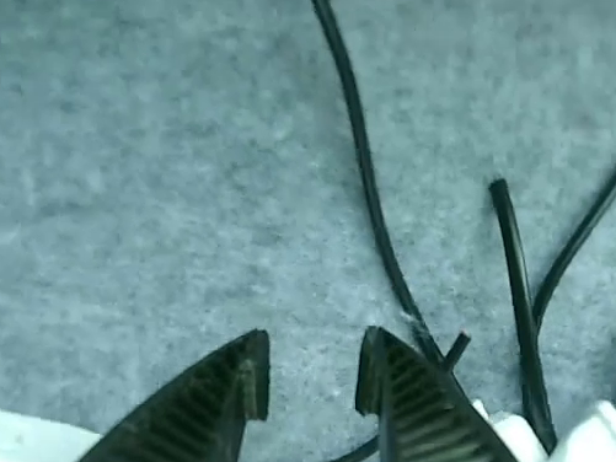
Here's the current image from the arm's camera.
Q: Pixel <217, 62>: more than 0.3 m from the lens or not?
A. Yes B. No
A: B.
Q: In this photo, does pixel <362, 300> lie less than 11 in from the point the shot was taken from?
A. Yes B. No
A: A.
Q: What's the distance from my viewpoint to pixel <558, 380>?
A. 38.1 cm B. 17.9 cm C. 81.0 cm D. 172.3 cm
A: B.
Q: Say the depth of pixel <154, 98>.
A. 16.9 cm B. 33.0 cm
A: A.
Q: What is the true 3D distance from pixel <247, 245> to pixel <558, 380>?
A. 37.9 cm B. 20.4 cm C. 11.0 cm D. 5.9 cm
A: C.
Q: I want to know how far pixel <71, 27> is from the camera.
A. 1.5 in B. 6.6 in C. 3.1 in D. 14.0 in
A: B.
